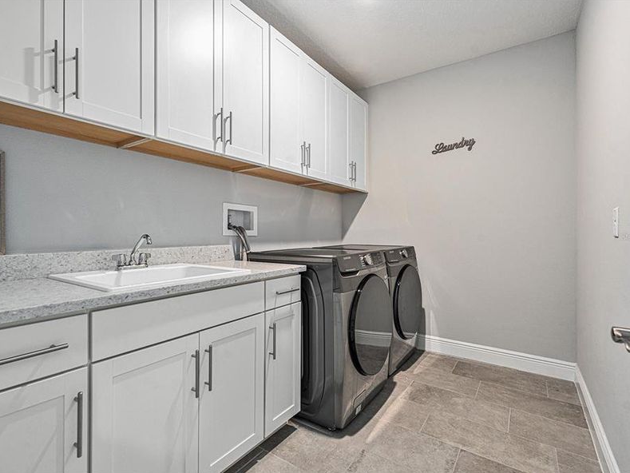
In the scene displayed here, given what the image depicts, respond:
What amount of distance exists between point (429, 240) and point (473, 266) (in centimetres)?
42

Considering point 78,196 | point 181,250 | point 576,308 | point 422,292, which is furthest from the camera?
point 422,292

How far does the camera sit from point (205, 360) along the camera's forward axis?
1344 millimetres

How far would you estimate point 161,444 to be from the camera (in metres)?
1.18

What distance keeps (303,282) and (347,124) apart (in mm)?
1751

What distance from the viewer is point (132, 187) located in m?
1.77

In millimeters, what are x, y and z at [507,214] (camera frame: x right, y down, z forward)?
(1544, -177, 2823)

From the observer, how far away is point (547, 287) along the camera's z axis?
2.68 metres

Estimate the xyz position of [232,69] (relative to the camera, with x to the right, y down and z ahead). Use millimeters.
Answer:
(-455, -916, 1868)

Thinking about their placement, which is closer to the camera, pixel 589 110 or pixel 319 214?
pixel 589 110

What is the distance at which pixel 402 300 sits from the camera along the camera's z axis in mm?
2672

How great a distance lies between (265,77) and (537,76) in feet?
6.94

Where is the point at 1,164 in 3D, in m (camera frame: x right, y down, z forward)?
(-1.24, -0.28, 1.30)

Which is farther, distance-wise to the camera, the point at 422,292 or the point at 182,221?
the point at 422,292

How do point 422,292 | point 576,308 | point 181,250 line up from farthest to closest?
point 422,292 > point 576,308 > point 181,250

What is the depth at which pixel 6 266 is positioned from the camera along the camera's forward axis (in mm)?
1291

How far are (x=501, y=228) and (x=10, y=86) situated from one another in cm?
310

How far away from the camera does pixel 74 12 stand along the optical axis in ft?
4.04

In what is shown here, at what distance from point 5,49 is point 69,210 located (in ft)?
2.19

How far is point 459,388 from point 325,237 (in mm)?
1708

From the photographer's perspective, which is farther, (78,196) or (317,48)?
(317,48)

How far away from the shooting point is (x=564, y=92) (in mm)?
2604

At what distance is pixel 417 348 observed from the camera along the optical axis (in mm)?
3192
